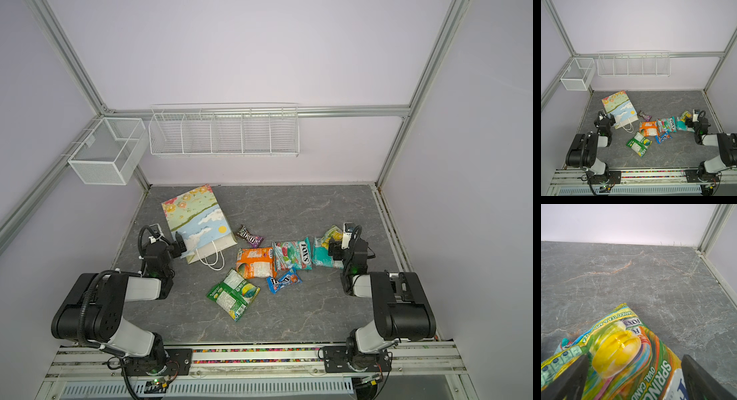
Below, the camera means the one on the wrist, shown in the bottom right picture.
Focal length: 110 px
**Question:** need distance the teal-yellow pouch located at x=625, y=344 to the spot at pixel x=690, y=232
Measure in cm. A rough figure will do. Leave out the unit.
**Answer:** 41

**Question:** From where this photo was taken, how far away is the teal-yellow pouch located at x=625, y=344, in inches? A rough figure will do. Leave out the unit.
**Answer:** 4

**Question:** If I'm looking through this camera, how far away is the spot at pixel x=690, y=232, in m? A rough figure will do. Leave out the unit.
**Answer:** 0.37

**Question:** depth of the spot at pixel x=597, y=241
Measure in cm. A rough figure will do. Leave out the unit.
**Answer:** 37

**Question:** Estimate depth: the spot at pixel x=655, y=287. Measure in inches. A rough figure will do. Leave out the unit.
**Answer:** 10

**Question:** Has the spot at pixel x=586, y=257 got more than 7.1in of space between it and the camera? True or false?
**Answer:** true

